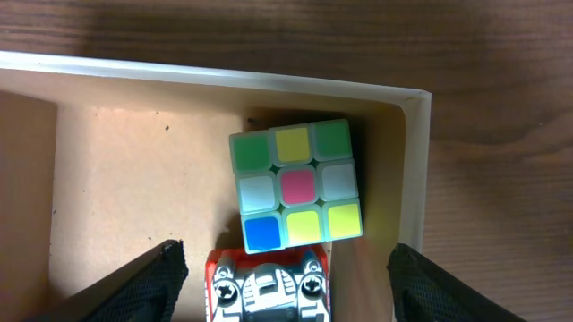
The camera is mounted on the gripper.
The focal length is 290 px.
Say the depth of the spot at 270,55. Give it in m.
around 0.190 meters
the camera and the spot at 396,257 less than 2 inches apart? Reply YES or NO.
NO
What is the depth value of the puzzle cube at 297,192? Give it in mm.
around 134 millimeters
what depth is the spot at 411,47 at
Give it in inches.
around 7.7 inches
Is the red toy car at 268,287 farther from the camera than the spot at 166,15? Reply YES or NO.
NO
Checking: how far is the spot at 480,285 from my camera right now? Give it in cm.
around 20.4 centimeters
